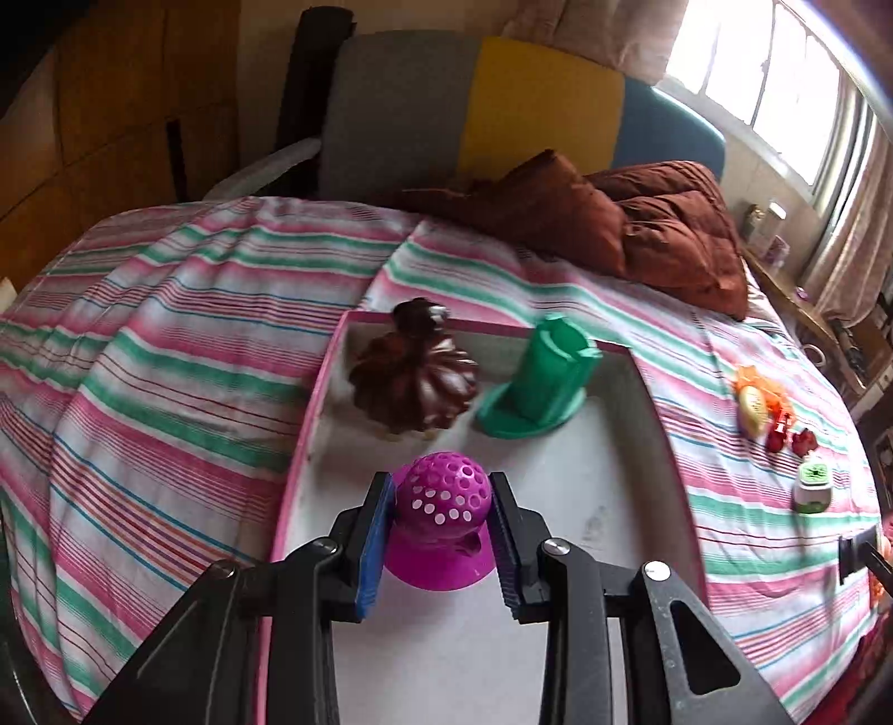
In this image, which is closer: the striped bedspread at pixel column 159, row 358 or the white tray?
The white tray
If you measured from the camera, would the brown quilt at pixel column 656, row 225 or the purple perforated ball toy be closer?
The purple perforated ball toy
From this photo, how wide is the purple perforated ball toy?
2.9 centimeters
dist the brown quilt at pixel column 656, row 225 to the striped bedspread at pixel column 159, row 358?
54.2 centimeters
